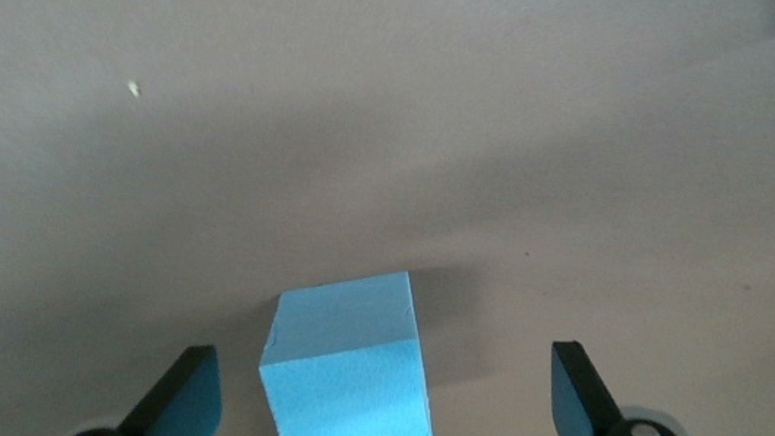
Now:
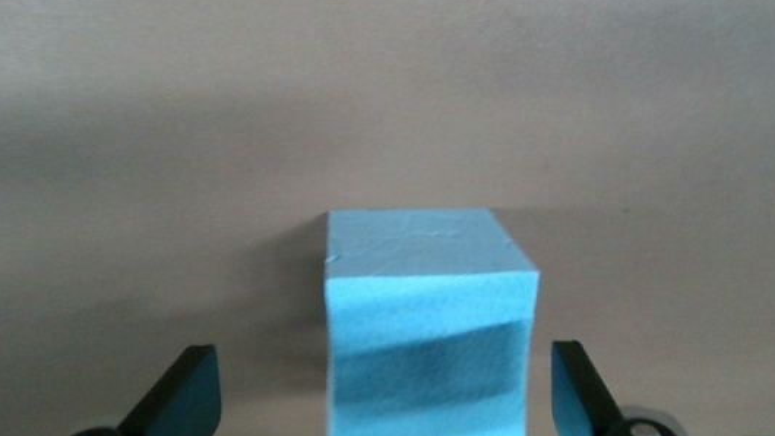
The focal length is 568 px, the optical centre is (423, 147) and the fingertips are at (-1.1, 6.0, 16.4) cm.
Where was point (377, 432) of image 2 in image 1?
out of view
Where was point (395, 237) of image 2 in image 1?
[322, 316]
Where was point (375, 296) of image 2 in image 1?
[296, 375]
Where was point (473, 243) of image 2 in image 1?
[379, 315]
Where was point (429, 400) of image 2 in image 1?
out of view
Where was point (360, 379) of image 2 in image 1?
[300, 433]
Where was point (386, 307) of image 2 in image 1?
[306, 382]
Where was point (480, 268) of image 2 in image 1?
[376, 341]
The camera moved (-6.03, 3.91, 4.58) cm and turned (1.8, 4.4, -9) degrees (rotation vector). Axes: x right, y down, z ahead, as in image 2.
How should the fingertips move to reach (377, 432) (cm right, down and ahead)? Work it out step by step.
Same point in image 1: out of view, so can't triangulate
Estimated depth ≈ 15.2 cm
Right of the camera = (x - centre x) * depth / focal length = (377 - 423) * 15.2 / 568 = -1.2 cm
Down from the camera = (y - centre y) * depth / focal length = (432 - 147) * 15.2 / 568 = 7.6 cm
From the fingertips = (right, down, depth) - fingertips = (-1.2, 7.6, 15.2) - (-1.1, 6.0, 16.4) = (-0.1, 1.6, -1.2) cm
Is that point where the fingertips would close? maybe
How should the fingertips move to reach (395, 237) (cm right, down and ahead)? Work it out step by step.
Same point in image 1: (322, 316)
Lens distortion: small
With the camera's turn undone = (322, 316) rotated by (-1.8, -4.4, 9) degrees = (248, 317)
Parallax in x = 248 - 395 = -147 px
Pixels from centre = 248 - 423 = -175 px
Depth = (focal length * move right - pixels from centre * move ahead) / parallax = (568 * (-6.03) - (-175) * 4.58) / (-147) = (-3425.04 - (-801.5)) / (-147) = -2623.54 / (-147) = 17.8 cm
Right of the camera = (x - centre x) * depth / focal length = (395 - 423) * 17.8 / 568 = -0.9 cm
Down from the camera = (y - centre y) * depth / focal length = (237 - 147) * 17.8 / 568 = 2.8 cm
From the fingertips = (right, down, depth) - fingertips = (-0.9, 2.8, 17.8) - (-1.1, 6.0, 16.4) = (0.2, -3.2, 1.4) cm
Is that point where the fingertips would close? no
